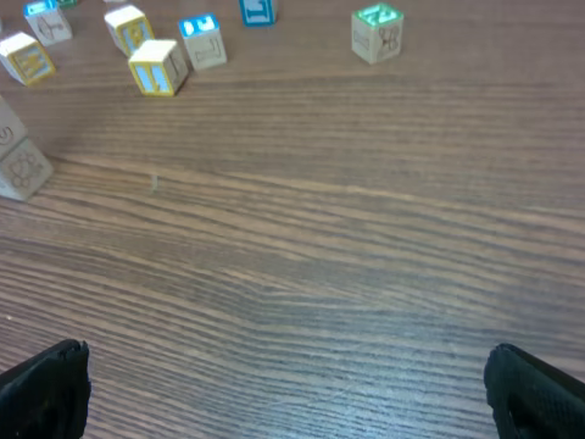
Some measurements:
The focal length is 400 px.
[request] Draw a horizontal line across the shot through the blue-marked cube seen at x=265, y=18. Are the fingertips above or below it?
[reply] The fingertips appear below the blue-marked cube seen at x=265, y=18 in the shot.
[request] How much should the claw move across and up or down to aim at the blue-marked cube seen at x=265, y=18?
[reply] Move 32mm left and 88mm up.
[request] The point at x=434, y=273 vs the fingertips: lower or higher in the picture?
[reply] The point at x=434, y=273 is higher in the picture.
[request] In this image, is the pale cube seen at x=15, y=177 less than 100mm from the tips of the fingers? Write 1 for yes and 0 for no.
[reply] 0
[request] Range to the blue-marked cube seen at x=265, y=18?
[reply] About 364mm.
